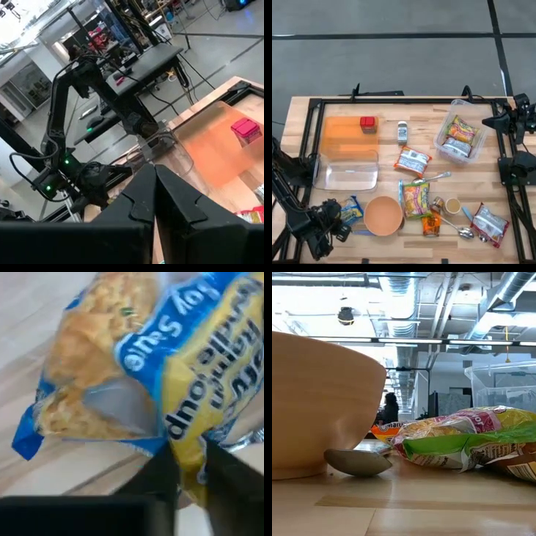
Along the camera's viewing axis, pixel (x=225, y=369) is eighty-three millimetres out.
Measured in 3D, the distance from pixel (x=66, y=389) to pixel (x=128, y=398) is twenty-five millimetres.
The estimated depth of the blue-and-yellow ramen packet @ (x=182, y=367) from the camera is seventy-nine millimetres.
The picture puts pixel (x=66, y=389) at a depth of ninety-six millimetres.
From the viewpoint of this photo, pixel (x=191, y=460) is eighty-five millimetres away.
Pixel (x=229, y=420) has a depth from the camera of ninety-one millimetres.
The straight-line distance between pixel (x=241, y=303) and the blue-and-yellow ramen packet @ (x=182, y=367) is thirty-four millimetres.
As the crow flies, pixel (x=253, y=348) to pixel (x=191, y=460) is forty-nine millimetres.
